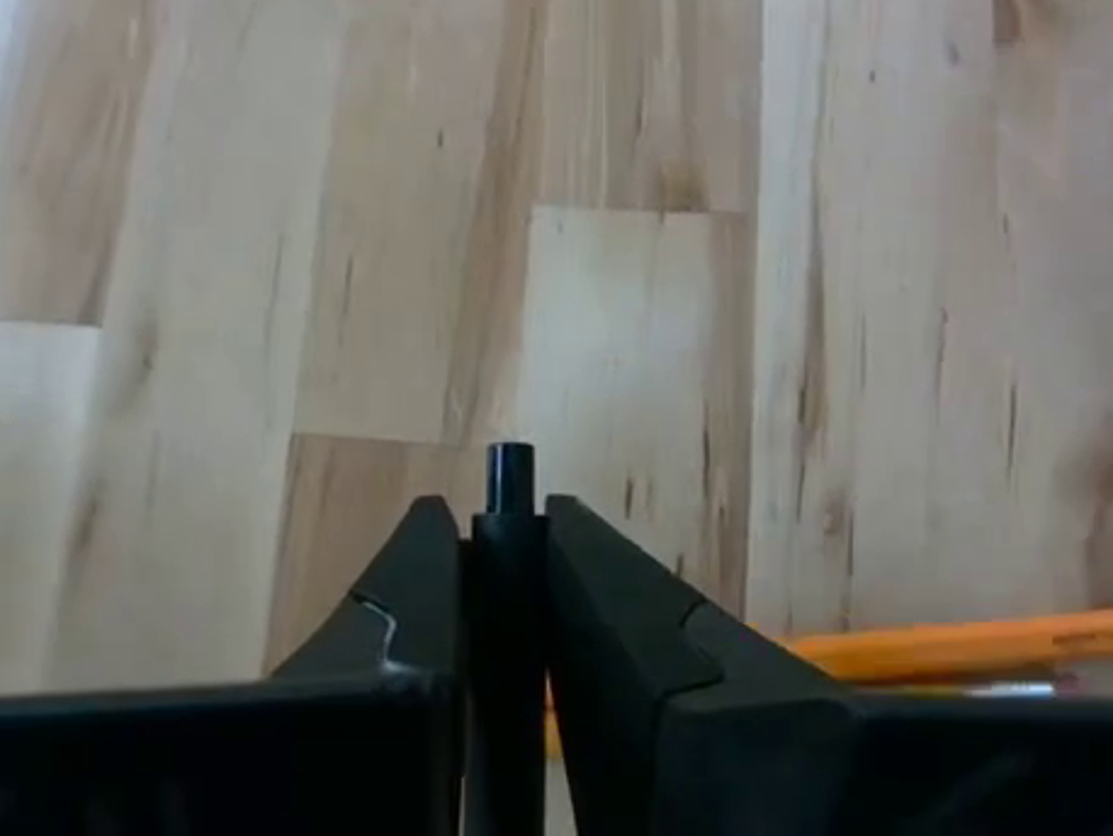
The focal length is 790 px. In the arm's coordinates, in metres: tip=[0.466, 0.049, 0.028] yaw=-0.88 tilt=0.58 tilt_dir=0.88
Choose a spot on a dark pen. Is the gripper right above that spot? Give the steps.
Dark pen: pixel (509, 470)
Spot straight below the gripper: (533, 551)
Offset right in the image ≈ -0.001 m
Offset up in the image ≈ 0.008 m
Image right, in the arm's axes = (cos(yaw), sin(yaw)) = (cos(-0.88), sin(-0.88)) = (0.637, -0.771)
Image up, in the arm's axes = (-sin(yaw), cos(yaw)) = (0.771, 0.637)
Move = offset right × image right + offset up × image up = -0.001 × (0.637, -0.771) + 0.008 × (0.771, 0.637) = (0.006, 0.006) m
New position = tip + move = (0.466, 0.049) + (0.006, 0.006) = (0.472, 0.055) m
Distance to move = √(0.006² + 0.006²) = 0.008 m
Lined up (within 0.02 m)? 0.008 < 0.02, so yes
